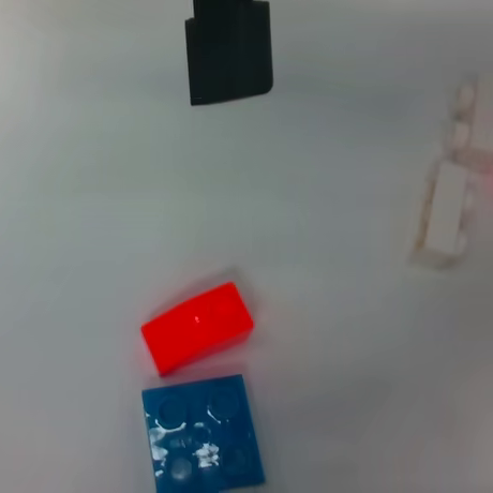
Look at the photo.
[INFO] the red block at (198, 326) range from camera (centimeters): 19.2
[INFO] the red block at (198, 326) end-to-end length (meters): 0.032
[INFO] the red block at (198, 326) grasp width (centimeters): 1.8
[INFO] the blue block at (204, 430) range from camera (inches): 7.4
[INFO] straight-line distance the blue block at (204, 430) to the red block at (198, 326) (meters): 0.030
